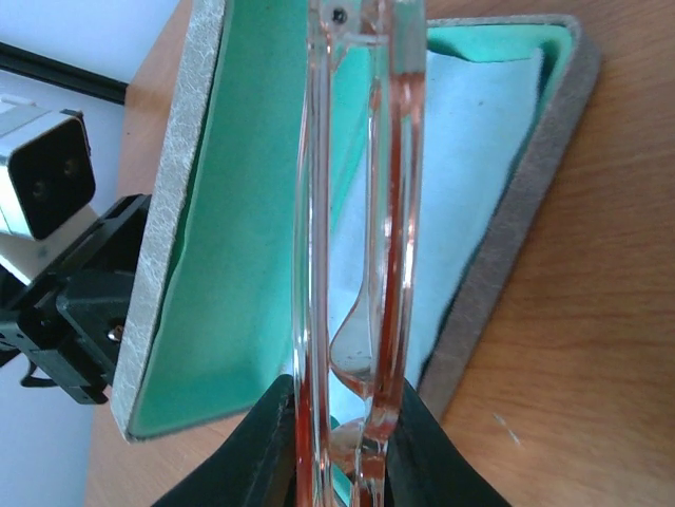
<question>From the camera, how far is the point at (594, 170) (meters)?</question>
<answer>0.106 m</answer>
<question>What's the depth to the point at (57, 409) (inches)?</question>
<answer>24.2 in</answer>
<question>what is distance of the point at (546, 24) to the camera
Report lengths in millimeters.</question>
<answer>111 mm</answer>
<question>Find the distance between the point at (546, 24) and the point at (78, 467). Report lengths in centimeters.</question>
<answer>79.2 cm</answer>
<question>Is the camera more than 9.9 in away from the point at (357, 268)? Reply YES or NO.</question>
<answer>NO</answer>
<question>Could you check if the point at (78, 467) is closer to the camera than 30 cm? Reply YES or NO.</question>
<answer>NO</answer>
